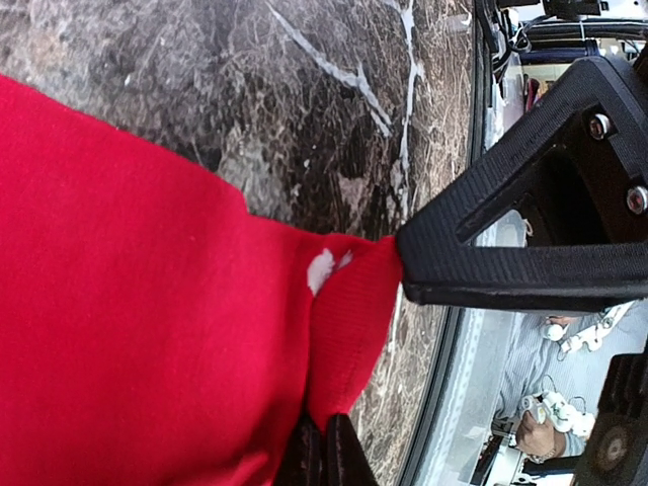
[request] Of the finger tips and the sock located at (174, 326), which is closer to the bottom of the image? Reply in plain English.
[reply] The finger tips are closer to the bottom edge than the sock located at (174, 326).
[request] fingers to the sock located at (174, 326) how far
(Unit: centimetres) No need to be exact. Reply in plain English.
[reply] Measured at the fingertips, my distance to the sock located at (174, 326) is 6 centimetres.
